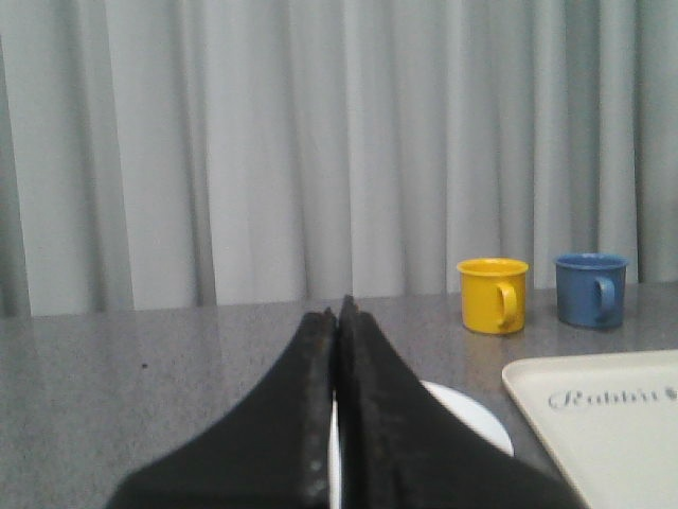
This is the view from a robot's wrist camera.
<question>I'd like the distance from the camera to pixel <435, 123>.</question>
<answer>0.735 m</answer>
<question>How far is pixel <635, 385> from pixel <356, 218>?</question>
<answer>0.410 m</answer>
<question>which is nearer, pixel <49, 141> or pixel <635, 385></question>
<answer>pixel <635, 385></answer>
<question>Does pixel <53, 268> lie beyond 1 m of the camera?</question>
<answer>no</answer>
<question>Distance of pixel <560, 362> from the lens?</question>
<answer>0.458 m</answer>
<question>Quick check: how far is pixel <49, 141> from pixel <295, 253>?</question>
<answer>0.372 m</answer>
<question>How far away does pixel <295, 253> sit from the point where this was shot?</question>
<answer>0.751 m</answer>
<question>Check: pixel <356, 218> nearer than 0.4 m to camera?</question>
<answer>no</answer>
